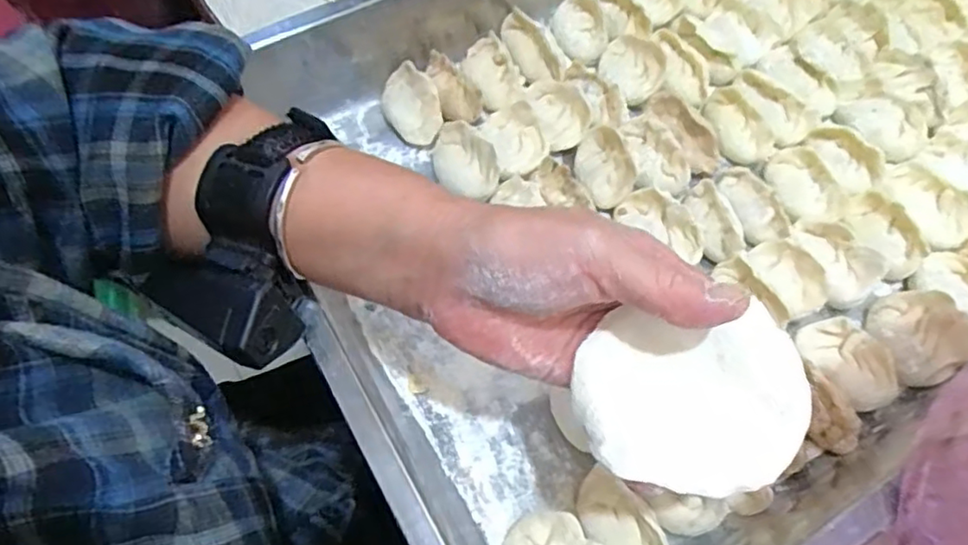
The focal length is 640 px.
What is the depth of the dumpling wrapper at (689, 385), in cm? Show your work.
Endpoints: (570, 394), (811, 394)
Real size ≈ 9.1 cm
Size in pixels = 811 - 570 = 241 px
Distance from the camera = focal length × real size / size in pixels = 640 × 9.1 / 241 = 24.2 cm
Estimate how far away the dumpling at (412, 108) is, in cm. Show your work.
Endpoints: (410, 60), (410, 145)
Real size ≈ 5.6 cm
Size in pixels = 145 - 60 = 85 px
Distance from the camera = focal length × real size / size in pixels = 640 × 5.6 / 85 = 42.2 cm
